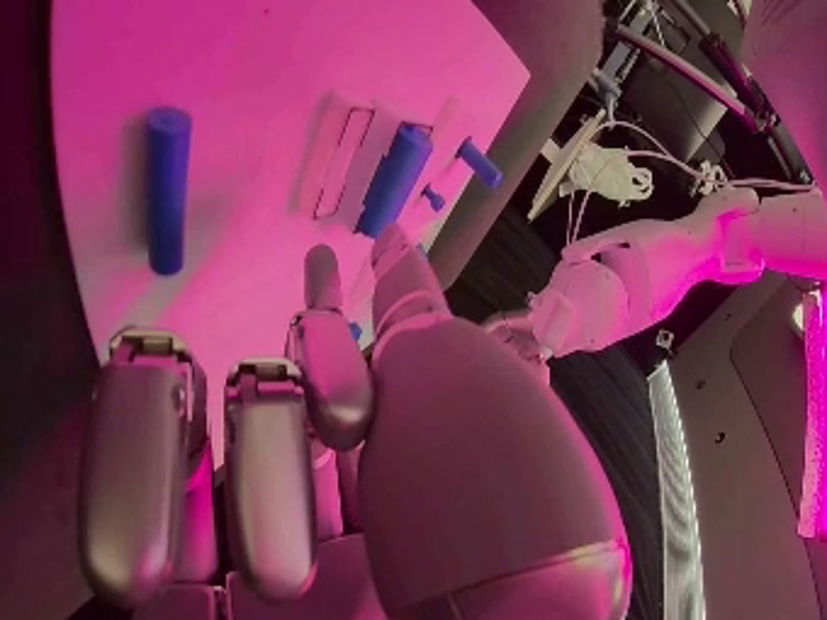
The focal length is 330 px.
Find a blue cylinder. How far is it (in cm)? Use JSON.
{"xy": [169, 193], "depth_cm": 8.4}
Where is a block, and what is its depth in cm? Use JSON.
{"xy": [395, 178], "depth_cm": 17.4}
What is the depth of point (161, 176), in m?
0.079
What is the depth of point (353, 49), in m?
0.121
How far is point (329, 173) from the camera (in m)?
0.152
